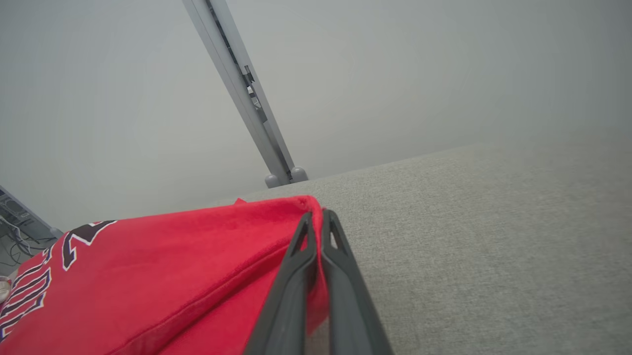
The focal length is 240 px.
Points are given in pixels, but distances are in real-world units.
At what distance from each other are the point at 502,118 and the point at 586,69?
6.07 inches

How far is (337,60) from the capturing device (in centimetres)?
47.4

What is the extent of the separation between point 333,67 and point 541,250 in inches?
17.73

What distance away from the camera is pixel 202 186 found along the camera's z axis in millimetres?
689

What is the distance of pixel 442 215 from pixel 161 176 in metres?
0.716

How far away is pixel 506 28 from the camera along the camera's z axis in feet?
1.342

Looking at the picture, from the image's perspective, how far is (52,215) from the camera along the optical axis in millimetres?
820

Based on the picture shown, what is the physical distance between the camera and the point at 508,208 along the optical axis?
20.5cm

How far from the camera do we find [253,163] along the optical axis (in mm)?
630

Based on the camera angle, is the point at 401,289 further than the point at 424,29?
No

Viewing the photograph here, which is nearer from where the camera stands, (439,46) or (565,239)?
(565,239)

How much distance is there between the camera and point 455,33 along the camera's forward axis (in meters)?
0.425

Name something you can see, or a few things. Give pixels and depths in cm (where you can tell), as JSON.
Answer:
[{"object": "jersey", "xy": [173, 266]}, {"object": "gray post", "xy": [244, 94], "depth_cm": 53.6}]

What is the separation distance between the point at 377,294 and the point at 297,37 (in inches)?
18.67

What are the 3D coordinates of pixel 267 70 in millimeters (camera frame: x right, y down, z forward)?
(-100, -259, 501)

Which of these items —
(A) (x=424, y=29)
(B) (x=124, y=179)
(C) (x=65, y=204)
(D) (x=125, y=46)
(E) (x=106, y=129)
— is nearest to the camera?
(A) (x=424, y=29)

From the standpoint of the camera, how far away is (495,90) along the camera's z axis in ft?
1.543

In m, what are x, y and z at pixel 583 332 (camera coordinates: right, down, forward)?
(0.147, 0.075, 0.125)
